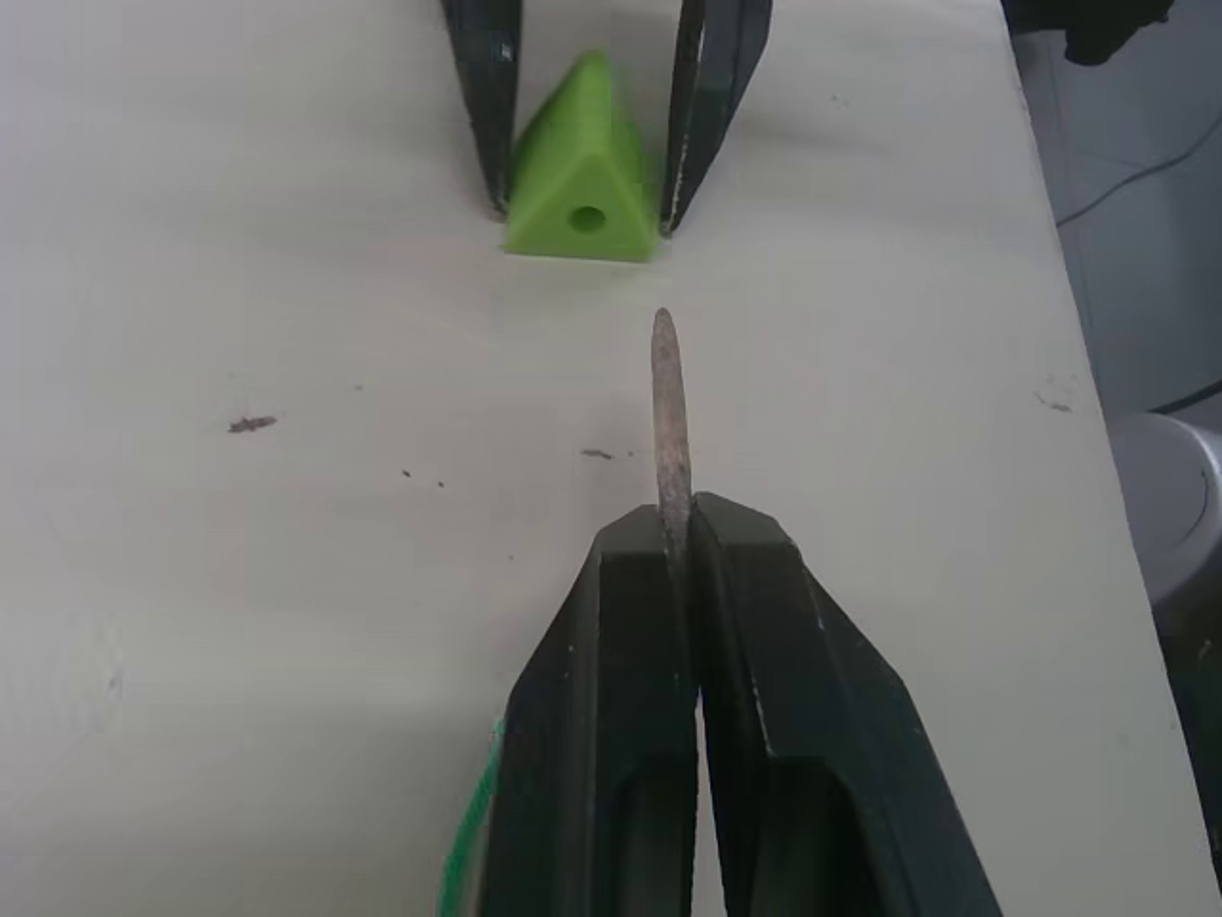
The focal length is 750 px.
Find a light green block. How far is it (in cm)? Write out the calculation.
Position in the image: (583, 191)
Edge pixels: (580, 257), (593, 51)
Span in the image = sqrt((593 - 580)^2 + (257 - 51)^2) = 206 px
Real span: about 4.0 cm
Distance = focal length * real span / span in the image = 750 * 4.0 / 206 = 14.6 cm
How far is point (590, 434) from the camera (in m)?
0.136
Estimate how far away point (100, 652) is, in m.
0.112
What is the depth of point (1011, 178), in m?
0.183
